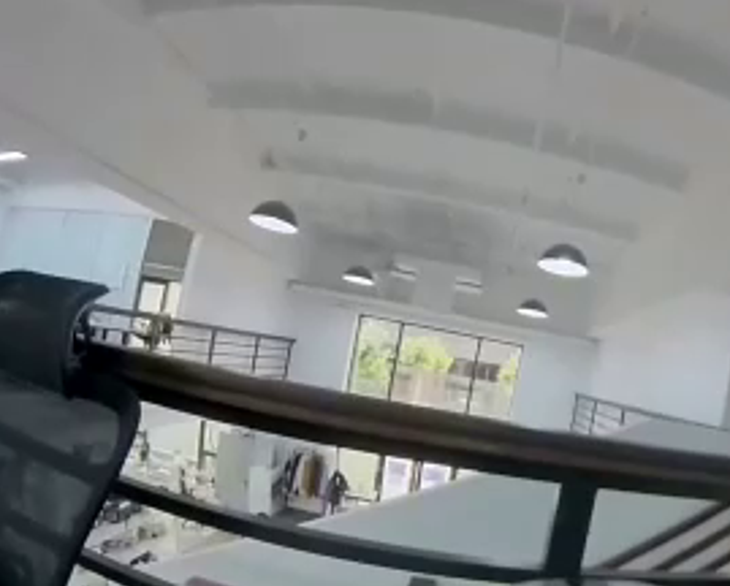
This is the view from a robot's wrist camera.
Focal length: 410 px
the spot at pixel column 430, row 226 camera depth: 5.744 metres
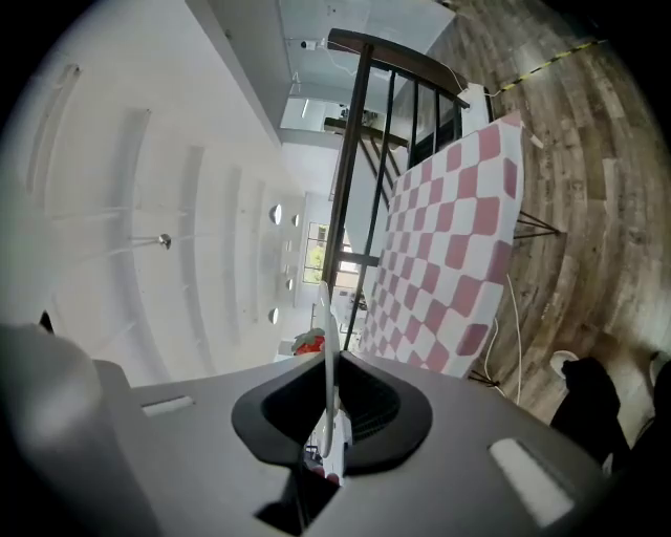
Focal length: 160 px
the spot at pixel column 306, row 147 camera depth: 2.805 metres
